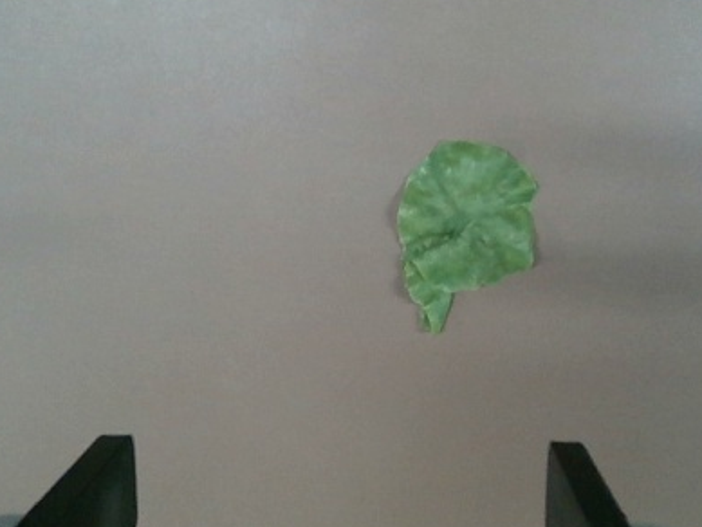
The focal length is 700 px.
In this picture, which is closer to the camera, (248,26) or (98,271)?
(248,26)

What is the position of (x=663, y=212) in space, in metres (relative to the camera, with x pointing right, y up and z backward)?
(0.233, 0.038, -0.508)

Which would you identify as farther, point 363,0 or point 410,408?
point 410,408

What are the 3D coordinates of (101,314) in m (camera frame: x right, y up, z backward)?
(-0.195, -0.039, -0.562)

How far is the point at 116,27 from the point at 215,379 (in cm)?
27.8

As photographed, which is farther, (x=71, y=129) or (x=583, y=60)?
(x=71, y=129)

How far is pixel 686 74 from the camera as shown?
483 mm

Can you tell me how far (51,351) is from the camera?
57.3 cm

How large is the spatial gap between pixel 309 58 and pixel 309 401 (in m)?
0.266

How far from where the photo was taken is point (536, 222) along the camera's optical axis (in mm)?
518

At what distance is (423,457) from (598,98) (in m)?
0.310

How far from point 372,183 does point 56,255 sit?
0.826 ft

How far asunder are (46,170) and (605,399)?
1.529ft

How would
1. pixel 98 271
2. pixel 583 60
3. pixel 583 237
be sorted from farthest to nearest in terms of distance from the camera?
1. pixel 98 271
2. pixel 583 237
3. pixel 583 60

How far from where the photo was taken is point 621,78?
487 mm

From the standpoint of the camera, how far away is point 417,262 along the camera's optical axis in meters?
0.516

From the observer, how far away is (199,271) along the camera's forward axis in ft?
1.796

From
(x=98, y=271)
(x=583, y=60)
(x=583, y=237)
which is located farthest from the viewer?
(x=98, y=271)

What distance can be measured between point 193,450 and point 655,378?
372 millimetres

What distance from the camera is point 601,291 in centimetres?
52.7

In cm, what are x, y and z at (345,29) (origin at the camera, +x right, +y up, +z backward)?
(-0.4, 16.9, -49.4)

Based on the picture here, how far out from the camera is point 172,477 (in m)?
0.593

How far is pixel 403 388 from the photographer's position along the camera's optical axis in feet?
1.831
